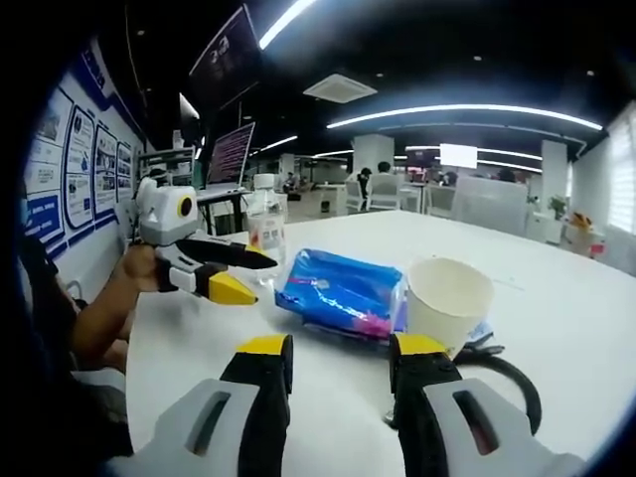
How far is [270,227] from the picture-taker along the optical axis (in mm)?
301

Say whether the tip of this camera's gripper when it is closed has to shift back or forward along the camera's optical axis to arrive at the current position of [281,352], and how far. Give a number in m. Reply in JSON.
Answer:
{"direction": "back", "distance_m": 0.042}

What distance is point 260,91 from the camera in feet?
9.167

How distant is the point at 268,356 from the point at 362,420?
0.356 feet

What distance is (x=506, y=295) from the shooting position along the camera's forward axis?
291mm

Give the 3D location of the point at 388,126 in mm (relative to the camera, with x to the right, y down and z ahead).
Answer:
(1184, -2764, 4368)

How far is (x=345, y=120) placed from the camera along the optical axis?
4098 mm

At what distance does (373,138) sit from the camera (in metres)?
4.492

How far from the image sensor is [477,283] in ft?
0.460

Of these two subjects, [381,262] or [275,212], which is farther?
[381,262]

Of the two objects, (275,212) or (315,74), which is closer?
(275,212)

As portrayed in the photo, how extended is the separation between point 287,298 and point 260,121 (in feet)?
17.036

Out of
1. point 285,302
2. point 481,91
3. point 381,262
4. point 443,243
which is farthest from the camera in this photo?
point 481,91

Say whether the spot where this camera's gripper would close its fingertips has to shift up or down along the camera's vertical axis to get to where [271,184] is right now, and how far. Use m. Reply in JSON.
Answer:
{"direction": "up", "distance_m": 0.145}

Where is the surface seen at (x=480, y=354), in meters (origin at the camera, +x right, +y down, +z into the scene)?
(0.147, 0.114, 0.161)

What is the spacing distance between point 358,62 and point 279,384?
3.166m

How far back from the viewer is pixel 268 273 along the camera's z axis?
1.071ft

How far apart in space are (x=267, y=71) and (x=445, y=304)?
3.403 m

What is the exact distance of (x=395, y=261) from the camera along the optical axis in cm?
45.5

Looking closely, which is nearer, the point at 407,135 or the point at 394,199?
the point at 394,199

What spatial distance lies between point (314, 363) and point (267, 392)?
137 millimetres

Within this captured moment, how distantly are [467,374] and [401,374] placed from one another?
15.7 cm

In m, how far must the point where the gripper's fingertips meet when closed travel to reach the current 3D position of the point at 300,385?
0.088

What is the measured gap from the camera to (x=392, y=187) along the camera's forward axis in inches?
112.64

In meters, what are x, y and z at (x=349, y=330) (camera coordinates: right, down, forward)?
(0.012, 0.086, 0.200)

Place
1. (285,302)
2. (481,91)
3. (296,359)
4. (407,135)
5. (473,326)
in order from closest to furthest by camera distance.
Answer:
(473,326), (296,359), (285,302), (481,91), (407,135)

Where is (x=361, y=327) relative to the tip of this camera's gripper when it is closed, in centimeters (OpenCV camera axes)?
(1.1, 2.5, 6.6)
